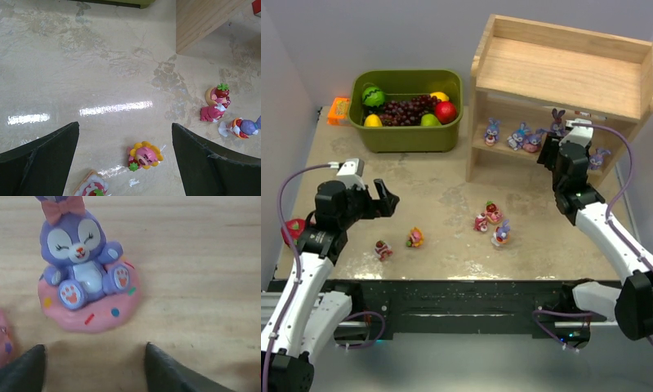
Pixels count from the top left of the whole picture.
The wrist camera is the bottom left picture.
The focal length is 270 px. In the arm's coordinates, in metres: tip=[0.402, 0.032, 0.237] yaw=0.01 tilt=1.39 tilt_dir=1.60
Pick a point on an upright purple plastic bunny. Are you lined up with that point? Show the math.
Upright purple plastic bunny: pixel (80, 254)
Going straight down, the gripper lands at: (95, 354)
Gap right in the image ≈ -0.005 m
Gap up in the image ≈ 0.042 m
Image right, in the arm's axes = (cos(yaw), sin(yaw)) = (cos(0.01), sin(0.01)) = (1.000, 0.010)
Image up, in the arm's axes = (-sin(yaw), cos(yaw)) = (-0.010, 1.000)
Move = gap right × image right + gap up × image up = -0.005 × (1.000, 0.010) + 0.042 × (-0.010, 1.000) = (-0.005, 0.042) m
New position = tip + move = (0.402, 0.032) + (-0.005, 0.042) = (0.397, 0.074) m
Length of the move = √((-0.005)² + 0.042²) = 0.042 m
Lined up (within 0.02 m)? 0.042 ≥ 0.02, so no
